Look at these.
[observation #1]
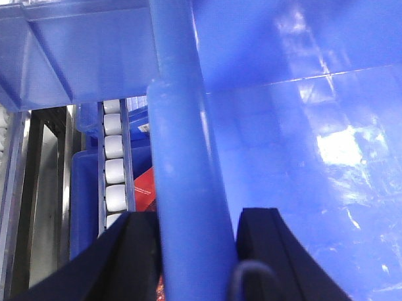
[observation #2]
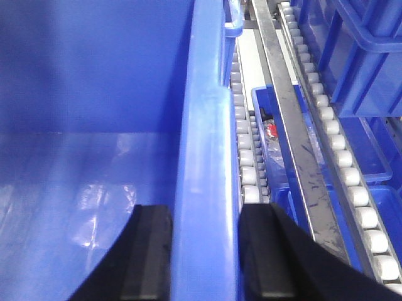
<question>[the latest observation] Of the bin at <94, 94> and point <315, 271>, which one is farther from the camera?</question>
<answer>The bin at <94, 94>.</answer>
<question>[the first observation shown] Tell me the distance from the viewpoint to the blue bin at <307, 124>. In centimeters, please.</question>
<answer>~29.5 centimeters.</answer>
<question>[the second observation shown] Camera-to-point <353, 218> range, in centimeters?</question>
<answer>~42.6 centimeters.</answer>
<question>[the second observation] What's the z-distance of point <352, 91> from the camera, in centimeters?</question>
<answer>~53.2 centimeters.</answer>
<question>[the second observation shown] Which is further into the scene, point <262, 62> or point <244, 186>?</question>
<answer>Point <262, 62>.</answer>
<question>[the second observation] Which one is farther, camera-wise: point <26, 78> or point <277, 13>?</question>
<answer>Point <277, 13>.</answer>
